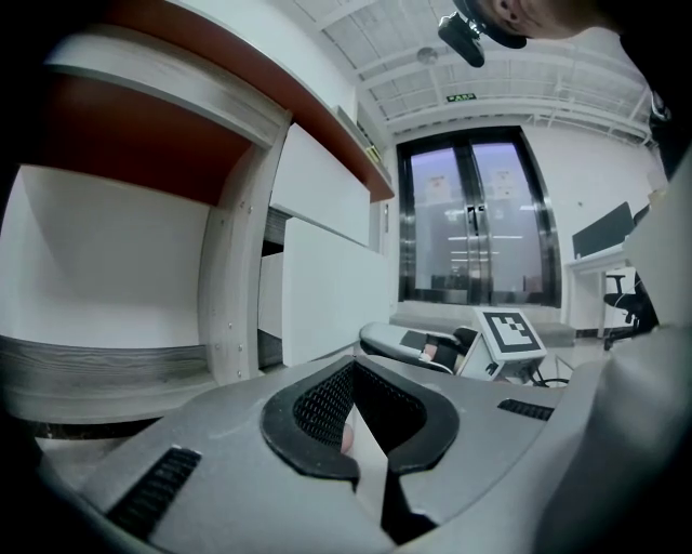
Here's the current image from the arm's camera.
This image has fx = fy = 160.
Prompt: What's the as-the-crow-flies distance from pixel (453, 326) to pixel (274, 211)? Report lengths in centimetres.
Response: Approximately 162.8 centimetres.

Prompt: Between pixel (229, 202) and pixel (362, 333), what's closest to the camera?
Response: Pixel (362, 333).

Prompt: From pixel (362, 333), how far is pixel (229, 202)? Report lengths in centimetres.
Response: Approximately 28.2 centimetres.

